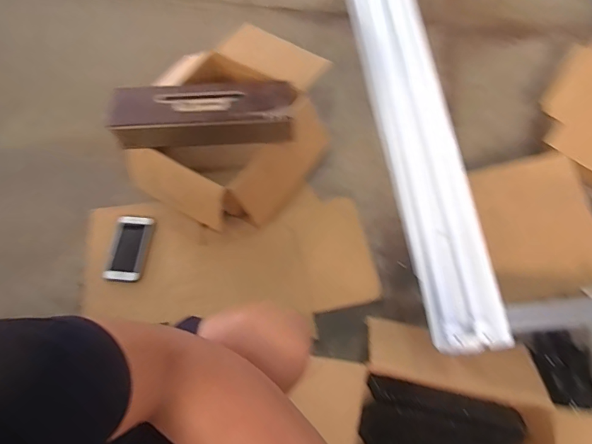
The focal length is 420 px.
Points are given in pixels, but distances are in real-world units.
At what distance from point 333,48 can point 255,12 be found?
275 millimetres

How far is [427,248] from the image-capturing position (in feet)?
2.49

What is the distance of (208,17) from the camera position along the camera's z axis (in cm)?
130.1

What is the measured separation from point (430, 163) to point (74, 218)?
843 millimetres

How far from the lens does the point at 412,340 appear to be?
30.44 inches

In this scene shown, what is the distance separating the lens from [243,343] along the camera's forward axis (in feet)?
1.44

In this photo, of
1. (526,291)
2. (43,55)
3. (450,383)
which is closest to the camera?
(450,383)

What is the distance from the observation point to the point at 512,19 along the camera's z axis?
1.25 m

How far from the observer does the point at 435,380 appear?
0.73 meters

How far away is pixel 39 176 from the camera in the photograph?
1.07 metres

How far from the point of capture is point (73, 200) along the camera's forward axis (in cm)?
103.8

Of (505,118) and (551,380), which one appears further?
(505,118)

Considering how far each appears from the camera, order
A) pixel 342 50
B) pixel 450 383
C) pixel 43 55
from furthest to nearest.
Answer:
pixel 43 55 > pixel 342 50 > pixel 450 383

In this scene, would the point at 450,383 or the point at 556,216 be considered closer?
the point at 450,383

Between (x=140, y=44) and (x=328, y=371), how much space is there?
117.2cm

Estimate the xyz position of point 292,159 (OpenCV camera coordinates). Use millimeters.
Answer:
(-7, -140, 930)

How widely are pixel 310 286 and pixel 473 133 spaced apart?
0.58 meters

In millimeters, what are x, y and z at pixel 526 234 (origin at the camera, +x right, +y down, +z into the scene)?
(476, 27, 859)

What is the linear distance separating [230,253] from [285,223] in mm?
144

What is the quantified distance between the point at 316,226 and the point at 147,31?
892 millimetres

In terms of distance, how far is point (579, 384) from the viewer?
79.1cm

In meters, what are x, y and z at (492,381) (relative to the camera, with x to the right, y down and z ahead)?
(0.342, 0.277, 0.724)

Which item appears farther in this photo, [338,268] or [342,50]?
[342,50]
